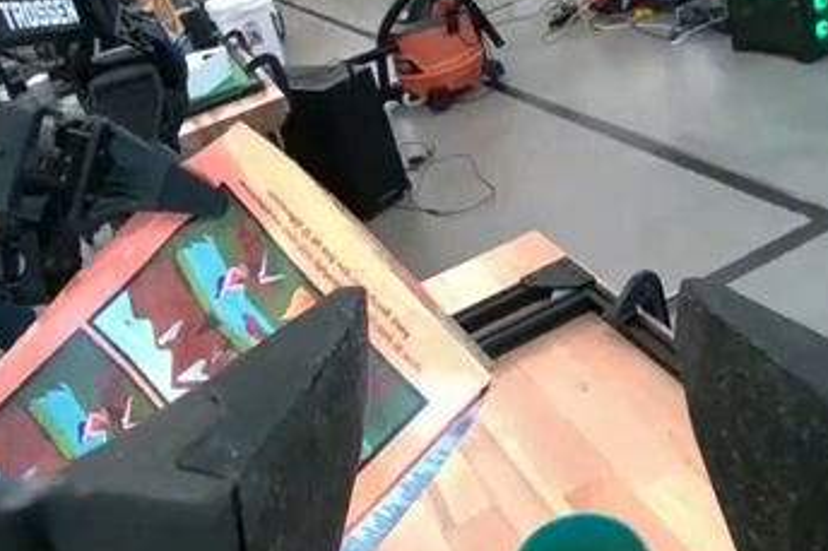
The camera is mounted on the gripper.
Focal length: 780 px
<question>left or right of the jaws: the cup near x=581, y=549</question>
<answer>Right</answer>
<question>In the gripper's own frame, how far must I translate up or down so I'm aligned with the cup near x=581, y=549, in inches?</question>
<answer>Down 12 in</answer>
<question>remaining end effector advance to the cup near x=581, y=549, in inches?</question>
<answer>11 in</answer>
